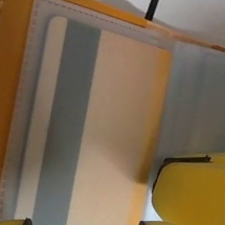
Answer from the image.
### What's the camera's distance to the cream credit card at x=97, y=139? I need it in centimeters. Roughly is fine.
12 centimeters.

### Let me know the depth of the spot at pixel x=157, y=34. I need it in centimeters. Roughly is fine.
13 centimeters.

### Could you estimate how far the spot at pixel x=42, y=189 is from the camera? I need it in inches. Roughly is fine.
4 inches.

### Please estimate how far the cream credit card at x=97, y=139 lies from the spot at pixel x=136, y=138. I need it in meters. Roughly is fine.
0.02 meters.

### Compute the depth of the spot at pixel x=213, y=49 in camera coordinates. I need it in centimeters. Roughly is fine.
15 centimeters.

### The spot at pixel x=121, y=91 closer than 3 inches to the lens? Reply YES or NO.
NO.

